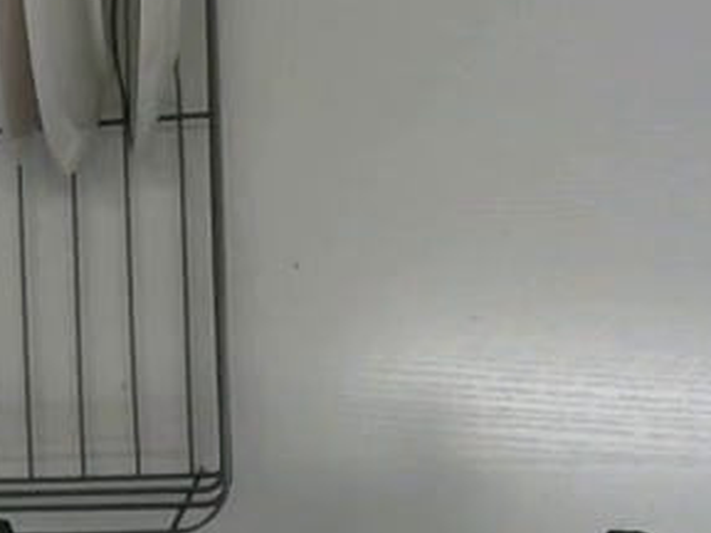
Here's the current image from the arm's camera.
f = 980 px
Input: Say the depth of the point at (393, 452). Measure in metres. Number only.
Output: 0.514
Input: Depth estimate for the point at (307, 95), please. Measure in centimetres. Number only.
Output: 54.5
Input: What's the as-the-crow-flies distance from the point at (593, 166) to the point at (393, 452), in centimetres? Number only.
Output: 18.4
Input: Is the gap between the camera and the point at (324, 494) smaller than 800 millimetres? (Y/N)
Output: Y
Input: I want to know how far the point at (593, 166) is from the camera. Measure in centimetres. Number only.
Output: 52.9
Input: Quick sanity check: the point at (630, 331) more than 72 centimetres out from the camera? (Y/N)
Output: N
